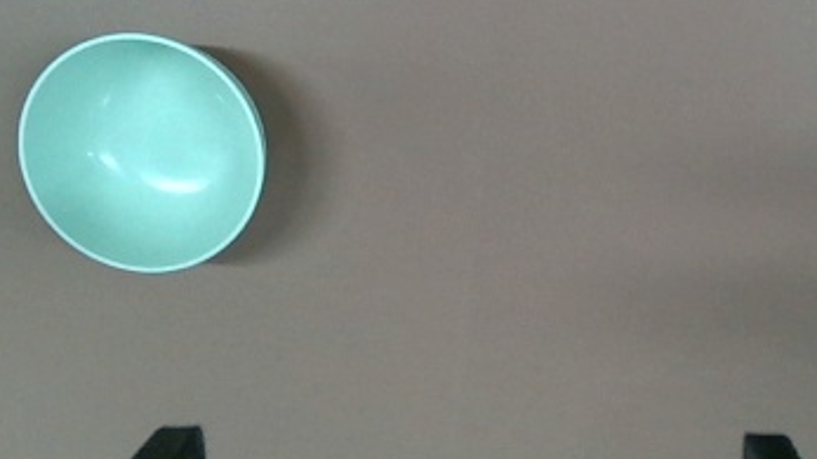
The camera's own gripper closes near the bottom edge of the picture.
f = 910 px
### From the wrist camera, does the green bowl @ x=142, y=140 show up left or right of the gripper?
left

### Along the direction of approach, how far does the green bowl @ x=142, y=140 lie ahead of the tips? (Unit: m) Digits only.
0.388

